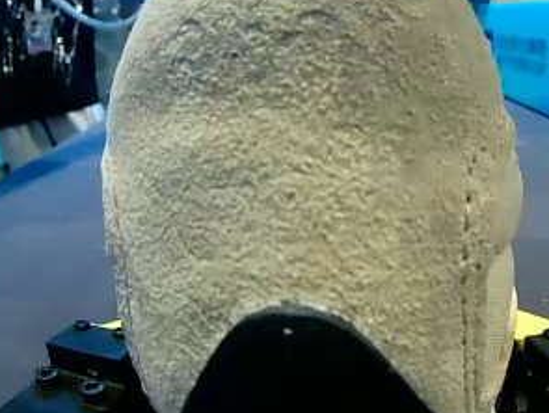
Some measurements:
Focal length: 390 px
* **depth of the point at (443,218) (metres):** 0.050
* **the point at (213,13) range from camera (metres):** 0.051
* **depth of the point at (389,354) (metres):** 0.050
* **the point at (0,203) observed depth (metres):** 0.314
